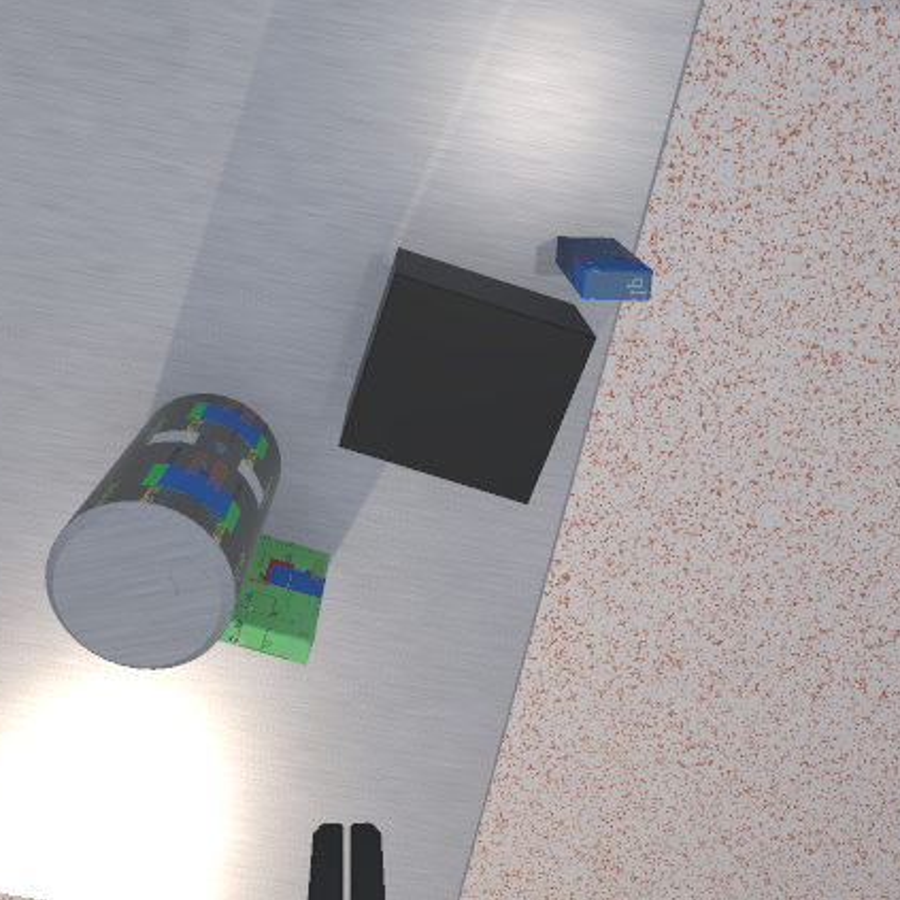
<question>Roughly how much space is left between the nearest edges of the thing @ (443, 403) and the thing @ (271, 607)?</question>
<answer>3.0 in.</answer>
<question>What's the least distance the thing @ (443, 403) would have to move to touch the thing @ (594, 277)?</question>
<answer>0.6 in.</answer>
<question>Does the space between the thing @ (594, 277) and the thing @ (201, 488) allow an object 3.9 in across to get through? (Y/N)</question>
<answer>Y.</answer>
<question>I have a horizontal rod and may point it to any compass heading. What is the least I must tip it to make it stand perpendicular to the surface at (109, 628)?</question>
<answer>90°.</answer>
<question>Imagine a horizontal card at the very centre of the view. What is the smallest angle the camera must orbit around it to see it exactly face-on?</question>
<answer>22°.</answer>
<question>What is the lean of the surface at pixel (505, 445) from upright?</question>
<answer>90°.</answer>
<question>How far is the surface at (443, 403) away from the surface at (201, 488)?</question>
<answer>3.8 in.</answer>
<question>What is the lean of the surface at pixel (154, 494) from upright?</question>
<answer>1°.</answer>
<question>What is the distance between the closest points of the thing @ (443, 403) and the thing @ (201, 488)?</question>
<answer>1.4 in.</answer>
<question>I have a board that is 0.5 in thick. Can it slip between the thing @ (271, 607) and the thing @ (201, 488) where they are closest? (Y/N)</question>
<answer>N.</answer>
